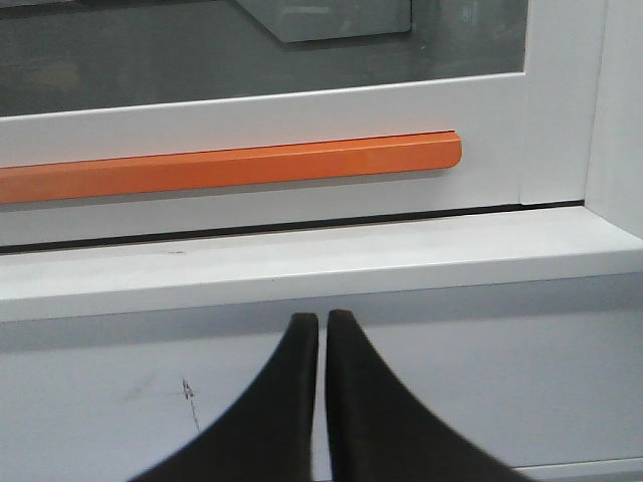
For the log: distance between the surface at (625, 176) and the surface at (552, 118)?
68 mm
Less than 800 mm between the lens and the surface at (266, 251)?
Yes
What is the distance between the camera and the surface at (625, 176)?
364 mm
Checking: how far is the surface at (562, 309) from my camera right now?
359 mm
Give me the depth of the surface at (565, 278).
360 mm
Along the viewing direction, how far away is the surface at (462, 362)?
393 mm
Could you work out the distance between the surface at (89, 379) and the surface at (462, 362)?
297 mm
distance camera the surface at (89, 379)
404 mm
